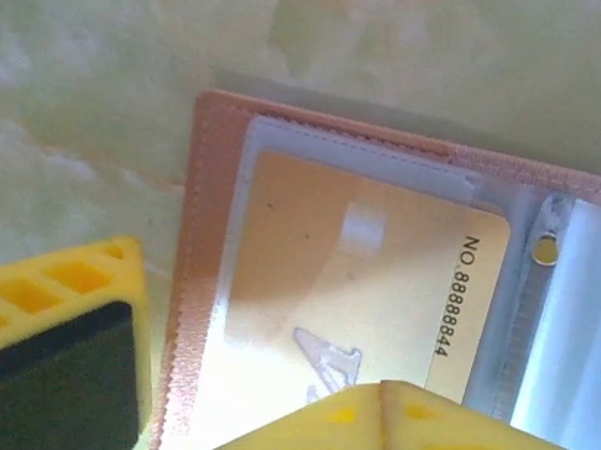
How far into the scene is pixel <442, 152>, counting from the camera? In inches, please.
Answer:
4.4 inches.
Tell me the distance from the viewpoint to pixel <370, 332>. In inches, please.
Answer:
4.8 inches.
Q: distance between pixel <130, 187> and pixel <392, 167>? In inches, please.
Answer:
2.8 inches.
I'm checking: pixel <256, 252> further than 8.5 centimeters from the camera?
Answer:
Yes.
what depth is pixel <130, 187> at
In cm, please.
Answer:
15.0 centimeters.
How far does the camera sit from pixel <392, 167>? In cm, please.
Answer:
11.4 centimeters.
